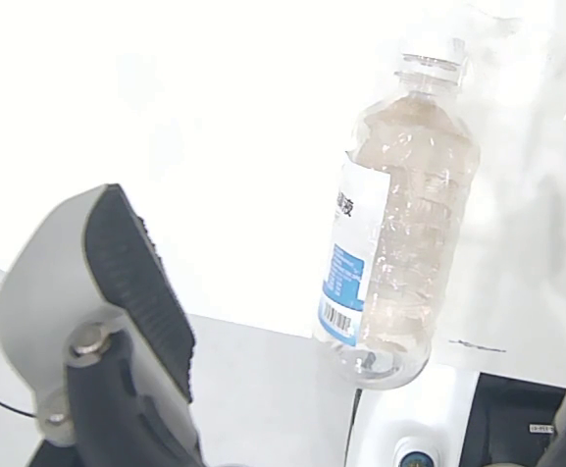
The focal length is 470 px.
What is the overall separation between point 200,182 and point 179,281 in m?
0.070

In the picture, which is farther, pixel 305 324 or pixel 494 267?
pixel 305 324

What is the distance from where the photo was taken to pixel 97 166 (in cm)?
31.6

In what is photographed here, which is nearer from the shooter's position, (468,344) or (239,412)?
(468,344)

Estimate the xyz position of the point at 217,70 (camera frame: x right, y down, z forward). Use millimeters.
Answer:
(-38, -94, 276)

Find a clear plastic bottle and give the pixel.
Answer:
(398, 229)

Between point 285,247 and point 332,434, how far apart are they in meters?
0.884

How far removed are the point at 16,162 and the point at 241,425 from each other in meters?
0.919

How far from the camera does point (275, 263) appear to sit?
0.306 m

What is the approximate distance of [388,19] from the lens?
0.241m

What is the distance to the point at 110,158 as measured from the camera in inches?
12.29

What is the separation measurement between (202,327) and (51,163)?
31.04 inches

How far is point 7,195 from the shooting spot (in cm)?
34.1

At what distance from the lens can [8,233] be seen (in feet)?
1.151

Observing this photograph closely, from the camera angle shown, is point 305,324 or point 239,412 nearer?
point 305,324

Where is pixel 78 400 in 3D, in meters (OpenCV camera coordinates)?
(-0.032, 0.027, 0.082)

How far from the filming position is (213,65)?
10.85 inches

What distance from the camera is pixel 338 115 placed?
0.265 metres
